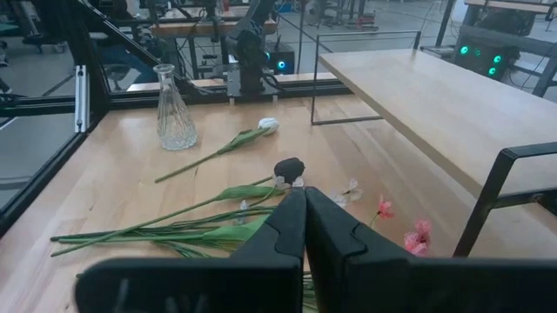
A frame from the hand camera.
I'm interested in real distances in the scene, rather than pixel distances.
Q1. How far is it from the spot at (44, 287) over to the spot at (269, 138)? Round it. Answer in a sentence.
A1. It's about 0.39 m.

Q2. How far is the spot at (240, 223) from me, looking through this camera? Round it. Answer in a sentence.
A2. It's 0.35 m away.

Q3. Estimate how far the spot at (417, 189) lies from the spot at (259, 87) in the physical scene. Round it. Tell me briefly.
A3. About 0.43 m, straight-line.

